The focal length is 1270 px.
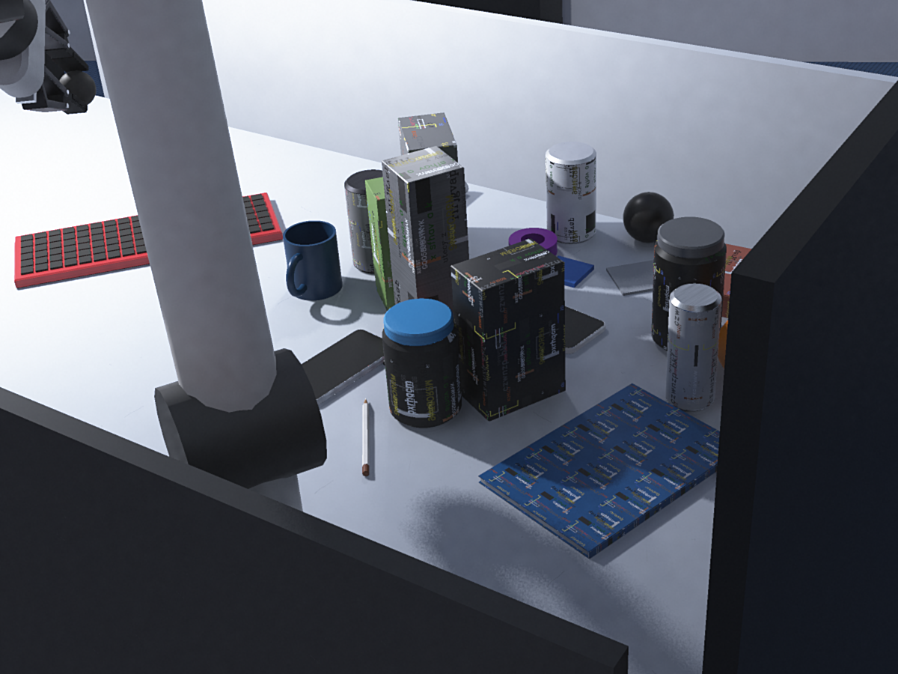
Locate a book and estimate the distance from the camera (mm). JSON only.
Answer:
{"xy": [608, 469], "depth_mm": 1290}

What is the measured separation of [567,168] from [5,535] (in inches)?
33.20

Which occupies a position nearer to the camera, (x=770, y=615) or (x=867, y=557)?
(x=770, y=615)

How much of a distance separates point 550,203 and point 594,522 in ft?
1.90

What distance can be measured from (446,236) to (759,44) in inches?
116.47

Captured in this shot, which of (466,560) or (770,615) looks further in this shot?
(466,560)

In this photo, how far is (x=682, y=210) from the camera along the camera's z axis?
195.6cm

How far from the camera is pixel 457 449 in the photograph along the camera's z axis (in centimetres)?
134.5

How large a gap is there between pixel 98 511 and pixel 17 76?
0.46 metres

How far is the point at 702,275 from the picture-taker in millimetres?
1403

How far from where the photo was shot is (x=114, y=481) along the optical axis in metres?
0.97

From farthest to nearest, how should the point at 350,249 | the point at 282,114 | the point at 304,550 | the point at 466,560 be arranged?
1. the point at 282,114
2. the point at 350,249
3. the point at 466,560
4. the point at 304,550

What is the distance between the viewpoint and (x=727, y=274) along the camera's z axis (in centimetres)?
155.2

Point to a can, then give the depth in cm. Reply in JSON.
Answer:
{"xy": [571, 192], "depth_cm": 165.3}

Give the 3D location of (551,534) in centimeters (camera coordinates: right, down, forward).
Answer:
(9.9, 19.0, 122.7)

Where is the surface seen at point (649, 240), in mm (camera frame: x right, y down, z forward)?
(262, -126, 1669)

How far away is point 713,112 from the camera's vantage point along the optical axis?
6.051 ft

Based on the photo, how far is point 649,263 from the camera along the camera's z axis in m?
1.64

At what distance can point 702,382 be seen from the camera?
1.35 m
